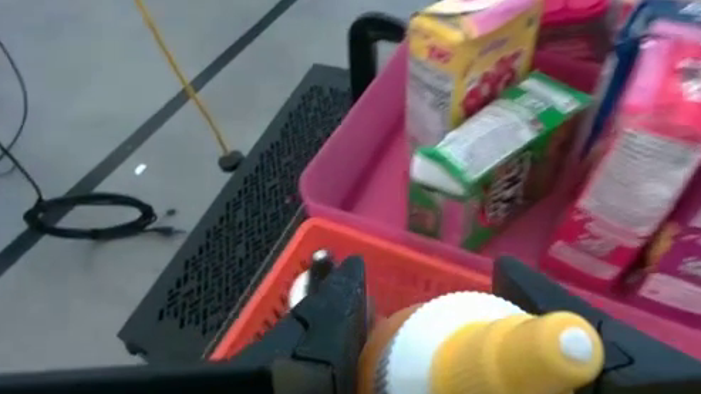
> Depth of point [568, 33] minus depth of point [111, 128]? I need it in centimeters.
-140.1
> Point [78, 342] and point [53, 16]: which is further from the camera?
point [53, 16]
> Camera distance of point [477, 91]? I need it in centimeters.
26.7
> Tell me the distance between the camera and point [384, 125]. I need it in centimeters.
32.4
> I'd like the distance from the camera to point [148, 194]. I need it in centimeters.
148.0
